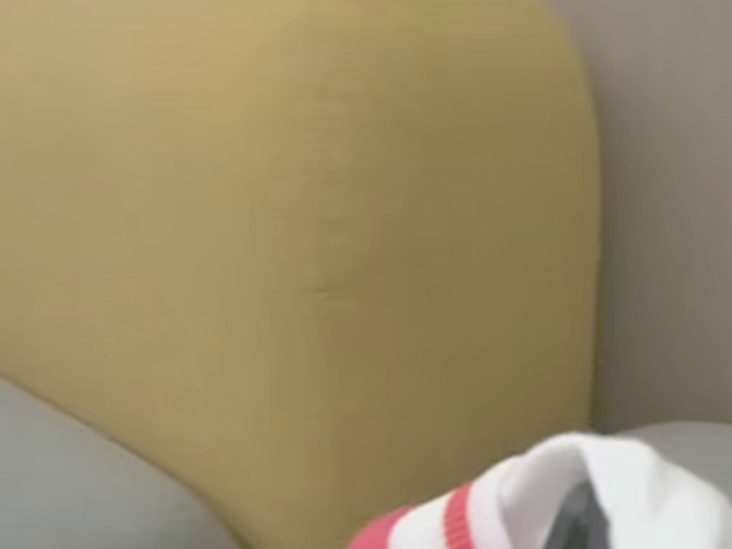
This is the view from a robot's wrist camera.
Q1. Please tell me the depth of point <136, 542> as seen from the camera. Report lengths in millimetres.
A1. About 602 millimetres.

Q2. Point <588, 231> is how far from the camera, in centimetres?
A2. Somewhere near 73 centimetres.

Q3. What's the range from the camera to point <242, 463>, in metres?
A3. That's 0.67 metres.

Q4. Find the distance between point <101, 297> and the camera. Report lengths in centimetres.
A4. Maybe 76 centimetres.

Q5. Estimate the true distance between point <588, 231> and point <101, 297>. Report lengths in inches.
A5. That's roughly 15 inches.

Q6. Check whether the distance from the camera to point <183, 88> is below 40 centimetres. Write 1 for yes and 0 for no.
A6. 0

